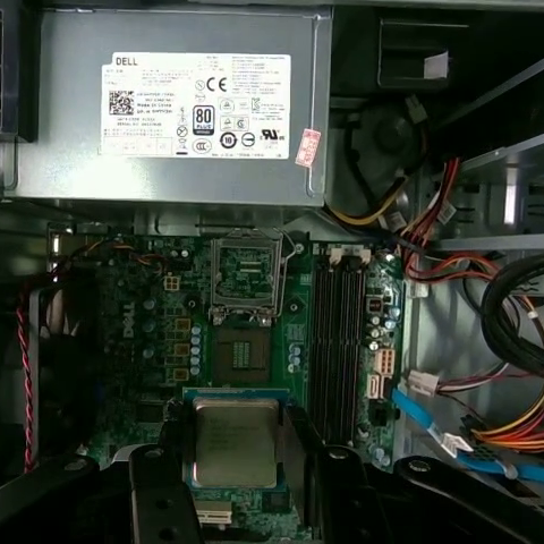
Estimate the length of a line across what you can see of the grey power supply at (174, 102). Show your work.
Actual span ≈ 11.8 cm
Endpoints: (40, 97), (326, 108)
Span in the image = √((326 − 40)² + (108 − 97)²) = 286 px
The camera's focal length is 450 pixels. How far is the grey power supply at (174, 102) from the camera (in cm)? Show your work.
Distance = focal length × actual span ÷ span in the image = 450 × 11.8 ÷ 286 = 18.6 cm
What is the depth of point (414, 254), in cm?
30.1
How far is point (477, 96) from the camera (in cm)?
28.5
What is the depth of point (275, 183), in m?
0.187
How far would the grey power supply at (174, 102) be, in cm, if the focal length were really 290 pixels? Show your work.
Distance = focal length × actual span ÷ span in the image = 290 × 11.8 ÷ 286 = 12.0 cm
